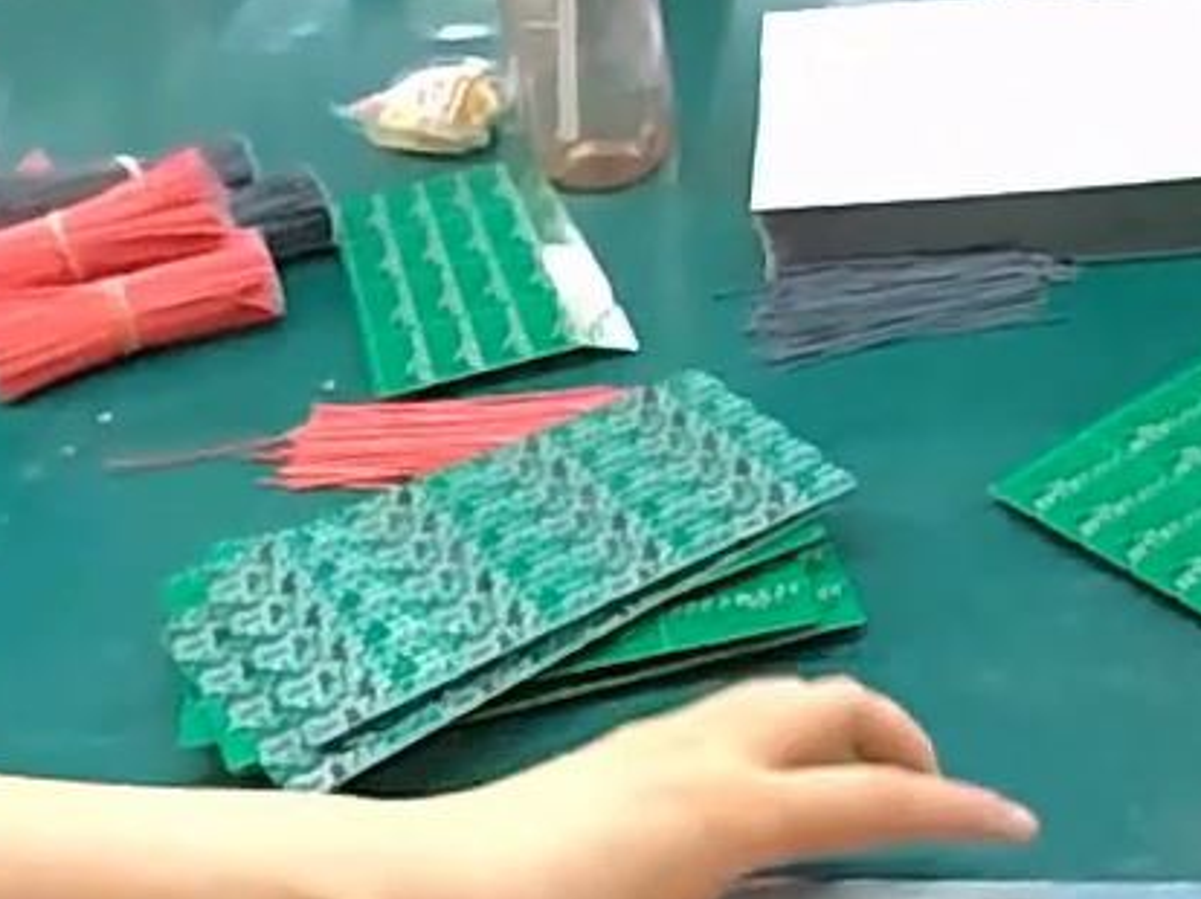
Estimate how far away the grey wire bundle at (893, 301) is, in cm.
69.7
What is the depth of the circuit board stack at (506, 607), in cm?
54.7
